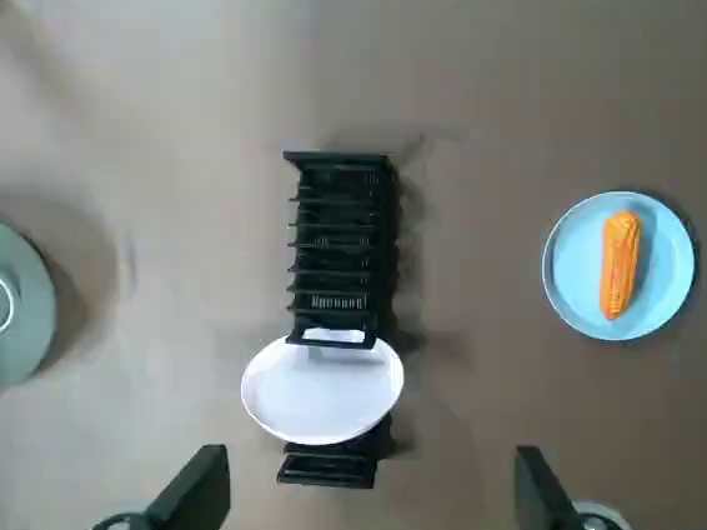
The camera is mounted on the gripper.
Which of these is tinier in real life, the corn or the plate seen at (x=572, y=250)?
The corn.
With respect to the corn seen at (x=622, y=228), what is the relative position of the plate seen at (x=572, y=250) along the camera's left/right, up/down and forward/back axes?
4.3 centimeters to the left, then 2.4 centimeters down, then 4.7 centimeters forward.
